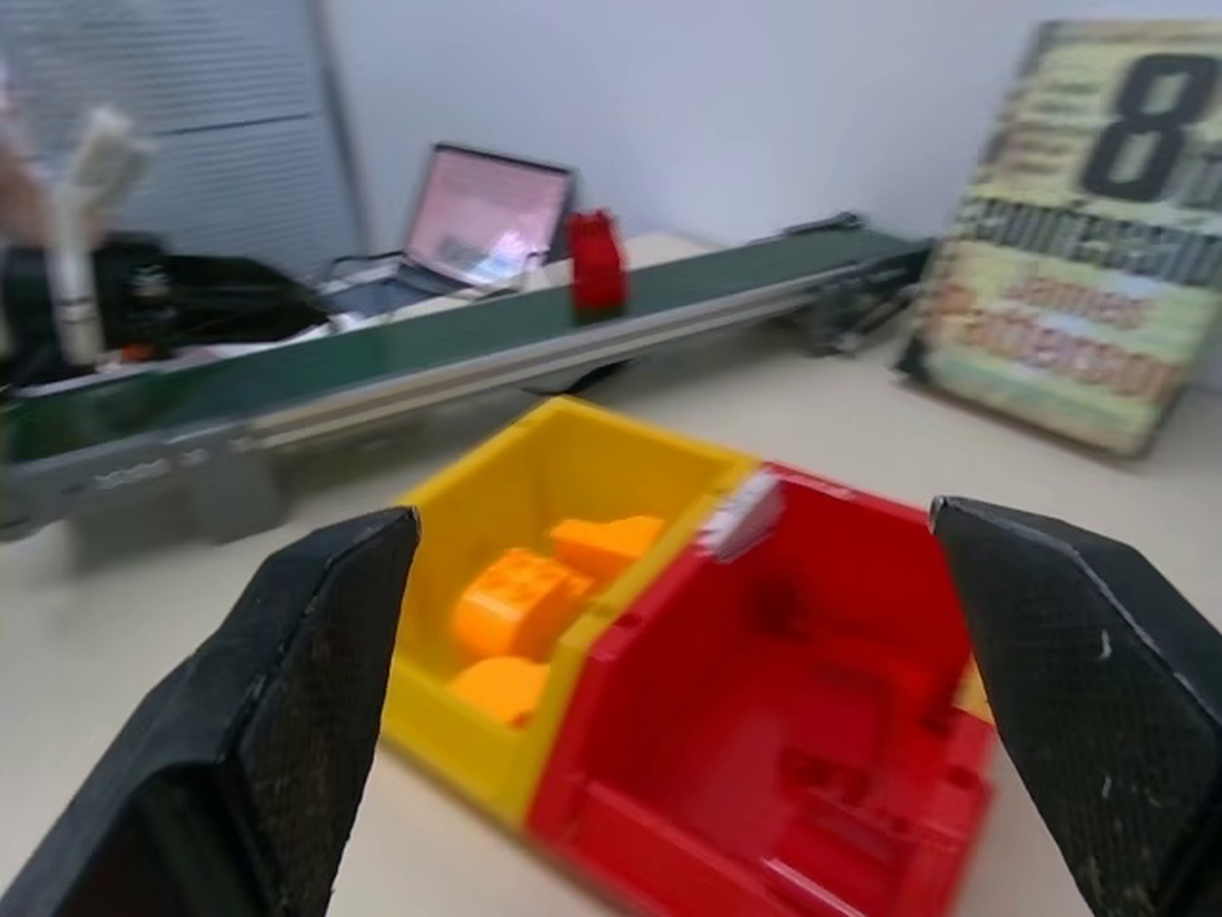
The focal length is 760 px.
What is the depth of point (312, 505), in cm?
43.7
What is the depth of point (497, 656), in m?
0.296
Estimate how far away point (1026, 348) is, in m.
0.494
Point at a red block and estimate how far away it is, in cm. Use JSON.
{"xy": [766, 753], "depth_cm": 28.5}
